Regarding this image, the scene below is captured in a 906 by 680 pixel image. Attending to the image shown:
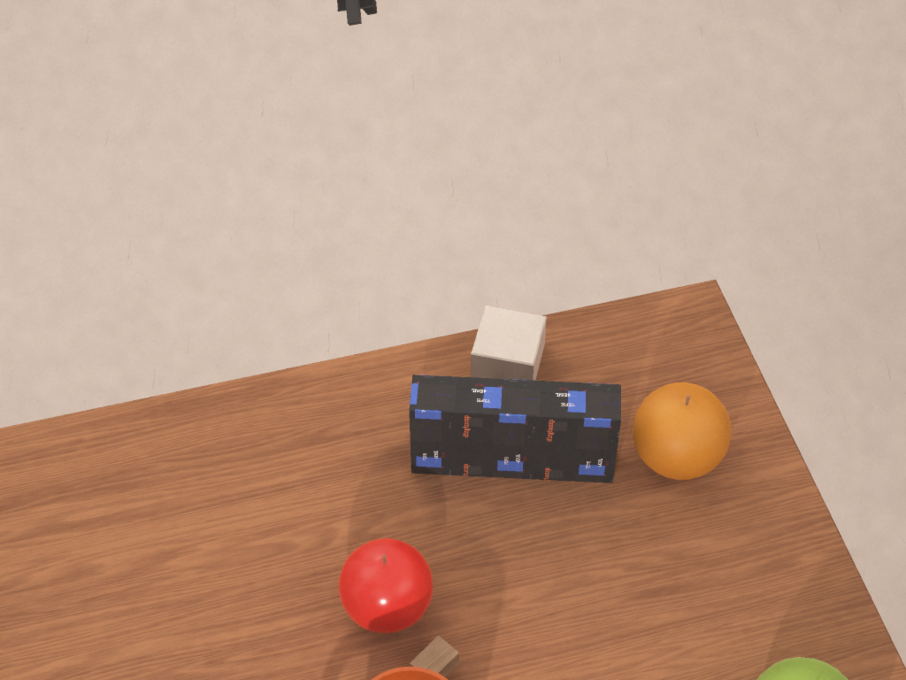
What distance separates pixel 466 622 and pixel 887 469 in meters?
1.08

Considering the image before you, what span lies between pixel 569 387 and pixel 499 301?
1078mm

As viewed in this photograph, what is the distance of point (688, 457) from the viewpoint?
1.33m

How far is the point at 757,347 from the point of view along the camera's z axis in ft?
7.69

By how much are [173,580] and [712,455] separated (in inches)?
17.52

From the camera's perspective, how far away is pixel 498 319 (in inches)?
56.44

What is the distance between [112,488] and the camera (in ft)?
4.50

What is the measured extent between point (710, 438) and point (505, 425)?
0.17m

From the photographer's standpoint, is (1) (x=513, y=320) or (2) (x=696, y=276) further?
(2) (x=696, y=276)

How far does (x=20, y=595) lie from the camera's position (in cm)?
130.7

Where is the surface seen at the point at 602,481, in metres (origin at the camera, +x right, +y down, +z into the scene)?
(0.125, 0.118, 1.372)

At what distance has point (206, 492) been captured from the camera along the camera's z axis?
4.491 feet

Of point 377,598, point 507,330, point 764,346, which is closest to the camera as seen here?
point 377,598

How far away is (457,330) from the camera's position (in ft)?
7.76

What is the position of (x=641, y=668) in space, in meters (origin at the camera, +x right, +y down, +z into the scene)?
(0.145, 0.252, 1.267)

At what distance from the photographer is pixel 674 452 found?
1.33 meters

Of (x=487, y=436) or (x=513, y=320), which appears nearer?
(x=487, y=436)
